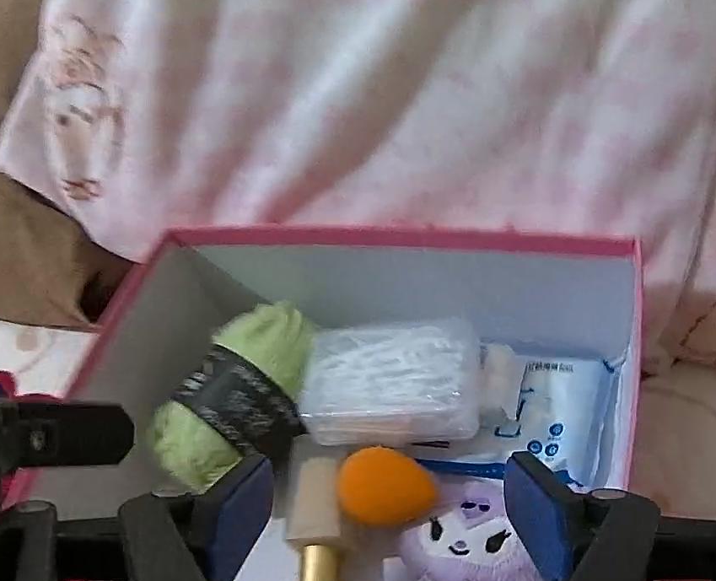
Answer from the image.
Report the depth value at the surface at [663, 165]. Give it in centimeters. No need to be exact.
33cm
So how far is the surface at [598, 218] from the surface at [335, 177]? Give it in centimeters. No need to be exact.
17cm
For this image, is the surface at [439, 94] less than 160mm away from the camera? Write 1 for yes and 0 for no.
0
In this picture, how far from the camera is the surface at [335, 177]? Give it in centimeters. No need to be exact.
40cm
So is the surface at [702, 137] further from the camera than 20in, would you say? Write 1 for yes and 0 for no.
0
